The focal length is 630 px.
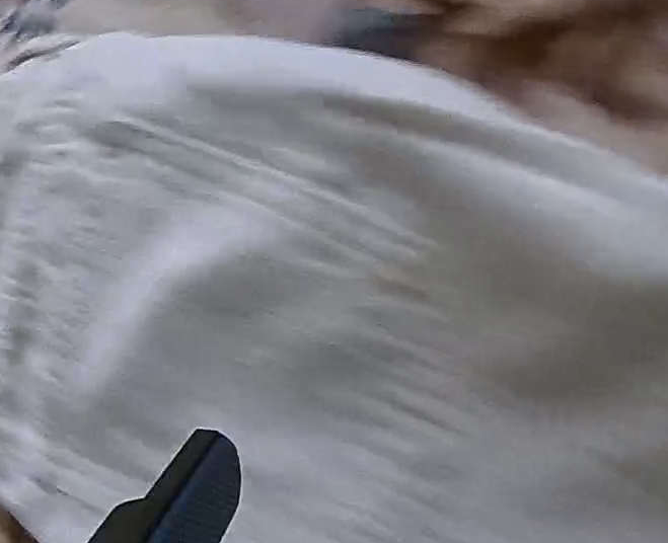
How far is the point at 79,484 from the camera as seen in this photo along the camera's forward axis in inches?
9.08

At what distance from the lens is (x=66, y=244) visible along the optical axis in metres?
0.250

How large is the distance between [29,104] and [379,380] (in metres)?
0.222

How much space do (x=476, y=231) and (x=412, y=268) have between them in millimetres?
24

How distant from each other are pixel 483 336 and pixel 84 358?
160mm

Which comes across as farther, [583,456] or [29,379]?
[29,379]

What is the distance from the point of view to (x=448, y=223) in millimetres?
192

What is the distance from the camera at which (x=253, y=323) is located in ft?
0.710

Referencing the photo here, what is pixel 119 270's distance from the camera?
238mm

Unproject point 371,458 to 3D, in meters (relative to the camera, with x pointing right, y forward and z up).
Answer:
(0.011, 0.193, -0.060)

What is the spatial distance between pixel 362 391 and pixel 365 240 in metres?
0.049

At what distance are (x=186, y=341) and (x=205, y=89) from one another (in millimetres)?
96

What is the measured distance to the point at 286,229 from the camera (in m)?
0.216

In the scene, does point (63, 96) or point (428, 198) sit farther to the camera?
point (63, 96)

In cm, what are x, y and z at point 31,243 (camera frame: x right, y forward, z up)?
(-13.9, 25.9, 1.1)

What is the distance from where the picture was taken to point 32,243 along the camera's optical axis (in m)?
0.259

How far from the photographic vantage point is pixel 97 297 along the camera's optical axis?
0.241 m

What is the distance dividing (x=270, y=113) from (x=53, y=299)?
4.87 inches

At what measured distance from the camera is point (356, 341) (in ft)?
0.656

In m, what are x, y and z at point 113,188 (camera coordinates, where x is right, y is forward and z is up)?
(-0.093, 0.245, 0.033)

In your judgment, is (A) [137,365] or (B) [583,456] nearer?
(B) [583,456]
